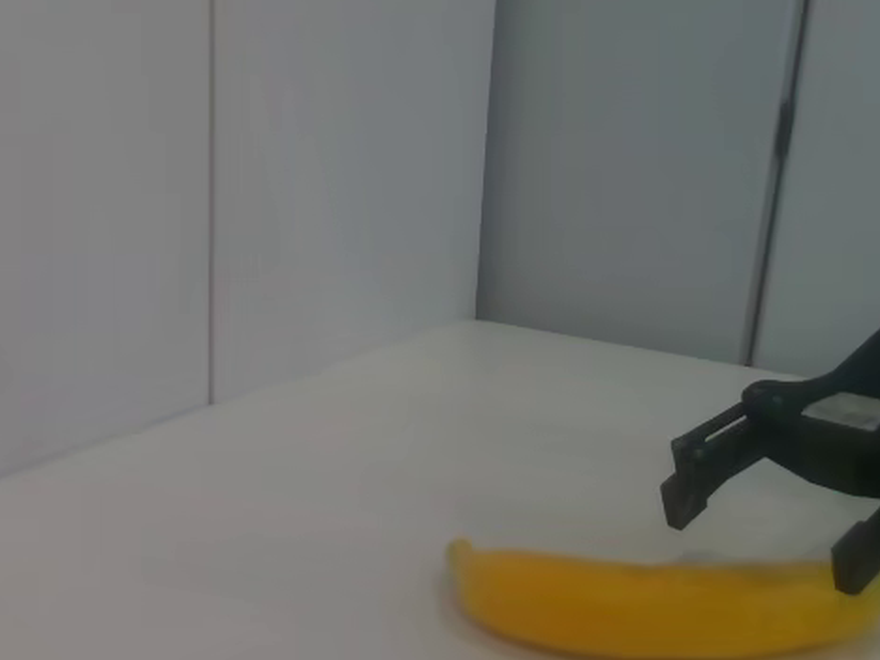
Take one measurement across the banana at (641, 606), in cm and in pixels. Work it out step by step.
Real size ≈ 17.5 cm
Edge pixels: (455, 596), (879, 620)
Size in pixels = √((879 − 455)² + (620 − 596)²) = 425 px
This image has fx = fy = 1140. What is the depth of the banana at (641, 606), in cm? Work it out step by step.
Depth = focal length × real size / size in pixels = 1140 × 17.5 / 425 = 46.9 cm
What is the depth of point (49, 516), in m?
0.560
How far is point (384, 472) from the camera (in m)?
0.634
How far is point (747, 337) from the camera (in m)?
0.900
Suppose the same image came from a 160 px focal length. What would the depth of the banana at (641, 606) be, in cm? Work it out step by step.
Depth = focal length × real size / size in pixels = 160 × 17.5 / 425 = 6.6 cm
